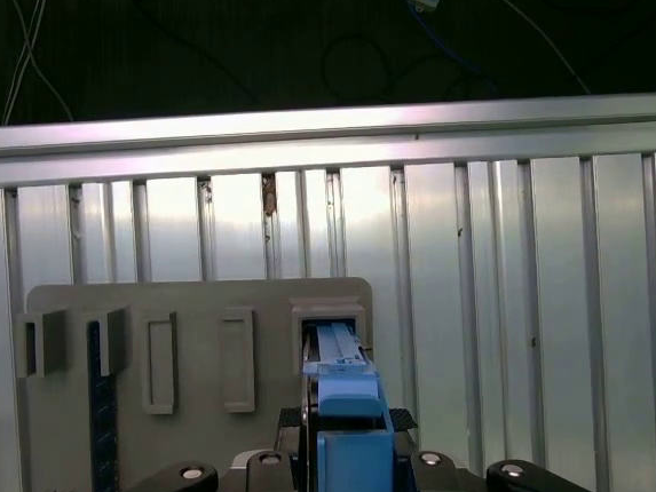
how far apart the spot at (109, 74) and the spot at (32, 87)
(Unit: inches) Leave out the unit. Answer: 7.6
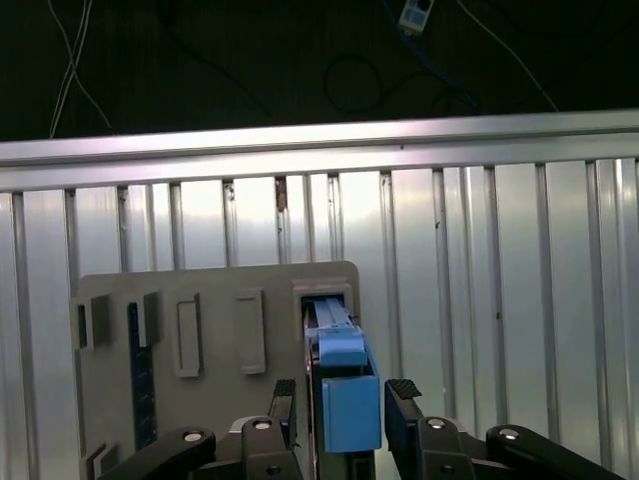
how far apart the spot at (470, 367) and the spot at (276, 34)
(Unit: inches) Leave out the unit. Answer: 43.4
